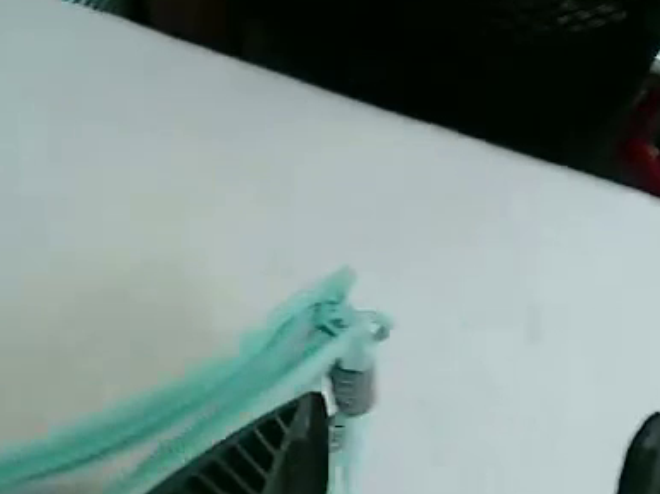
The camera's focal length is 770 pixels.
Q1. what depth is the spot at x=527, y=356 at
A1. about 0.415 metres

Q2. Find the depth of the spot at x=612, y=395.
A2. about 0.411 metres

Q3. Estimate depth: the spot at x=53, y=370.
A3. about 0.375 metres

